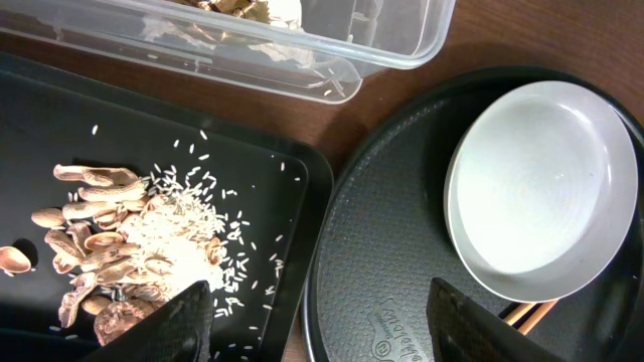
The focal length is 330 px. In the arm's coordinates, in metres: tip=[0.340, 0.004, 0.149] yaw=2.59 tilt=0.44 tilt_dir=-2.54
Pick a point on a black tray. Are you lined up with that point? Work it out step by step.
Black tray: at (385, 250)
Spot straight below the gripper: (281, 214)
Gap right in the image ≈ 0.085 m
Gap up in the image ≈ -0.032 m
Image right, in the arm's axes = (cos(yaw), sin(yaw)) = (cos(2.59), sin(2.59)) = (-0.852, 0.524)
Image up, in the arm's axes = (-sin(yaw), cos(yaw)) = (-0.524, -0.852)
Move = gap right × image right + gap up × image up = 0.085 × (-0.852, 0.524) + (-0.032) × (-0.524, -0.852) = (-0.056, 0.072) m
New position = tip + move = (0.340, 0.004) + (-0.056, 0.072) = (0.284, 0.076) m
Length of the move = √((-0.056)² + 0.072²) = 0.091 m
Lined up (within 0.02 m)? 0.091 ≥ 0.02, so no
